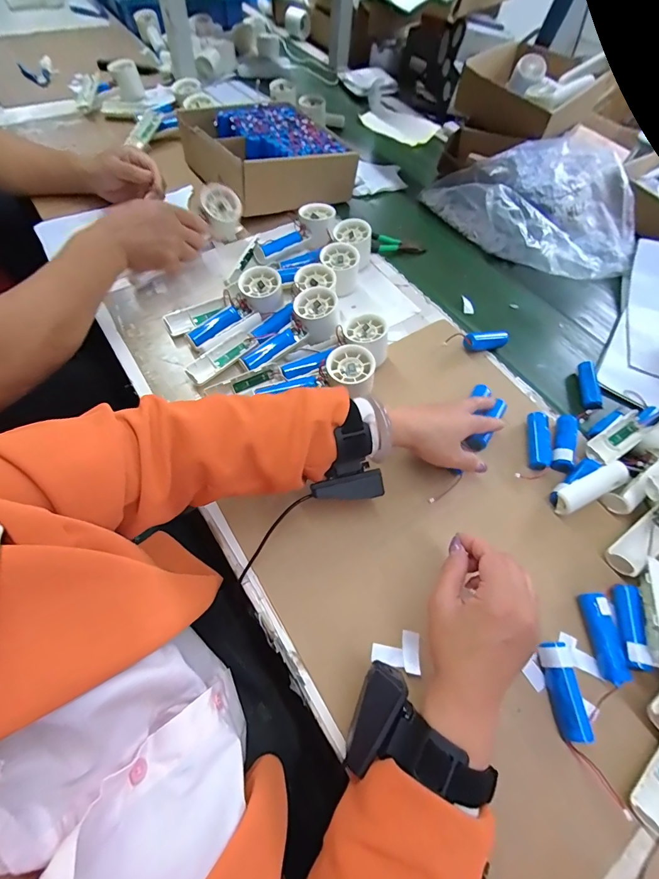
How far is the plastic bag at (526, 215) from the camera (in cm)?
67.3
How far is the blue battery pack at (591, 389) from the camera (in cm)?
52.0
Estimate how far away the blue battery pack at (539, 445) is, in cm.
45.7
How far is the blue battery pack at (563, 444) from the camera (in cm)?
45.7
